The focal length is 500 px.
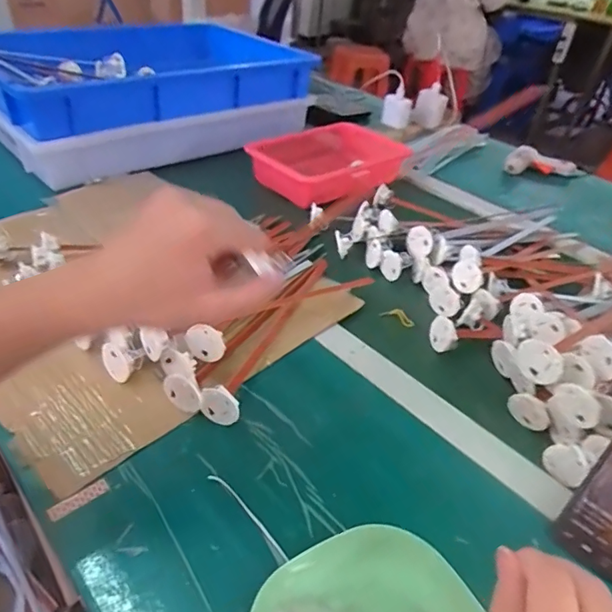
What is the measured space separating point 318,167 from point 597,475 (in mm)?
681

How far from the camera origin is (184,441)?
419mm

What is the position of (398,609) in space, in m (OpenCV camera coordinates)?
(0.060, 0.199, 0.325)

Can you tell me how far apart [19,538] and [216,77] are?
928 millimetres

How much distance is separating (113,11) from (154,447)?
1194 mm

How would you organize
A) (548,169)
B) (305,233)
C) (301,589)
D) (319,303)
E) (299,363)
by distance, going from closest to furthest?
(301,589)
(299,363)
(319,303)
(305,233)
(548,169)

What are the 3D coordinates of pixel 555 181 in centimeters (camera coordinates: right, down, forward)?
(47.3, -23.6, 97.8)

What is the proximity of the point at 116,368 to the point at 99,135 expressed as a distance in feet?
1.238

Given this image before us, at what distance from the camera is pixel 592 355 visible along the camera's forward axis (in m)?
0.436

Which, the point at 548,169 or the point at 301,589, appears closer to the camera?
the point at 301,589

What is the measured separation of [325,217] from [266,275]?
40.7 centimetres

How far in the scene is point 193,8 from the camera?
3.924 feet

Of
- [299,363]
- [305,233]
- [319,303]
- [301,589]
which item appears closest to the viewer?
[301,589]

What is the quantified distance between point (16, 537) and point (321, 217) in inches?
33.42

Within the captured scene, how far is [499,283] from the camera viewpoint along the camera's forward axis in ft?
2.017

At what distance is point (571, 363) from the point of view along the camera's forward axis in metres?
0.439

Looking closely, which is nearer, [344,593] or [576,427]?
[344,593]

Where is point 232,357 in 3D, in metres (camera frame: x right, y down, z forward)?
(-0.072, 0.050, 0.480)

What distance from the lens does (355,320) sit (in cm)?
58.7

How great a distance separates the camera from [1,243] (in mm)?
548

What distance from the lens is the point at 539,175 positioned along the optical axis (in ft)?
3.192

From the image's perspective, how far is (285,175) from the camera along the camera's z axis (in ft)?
2.584
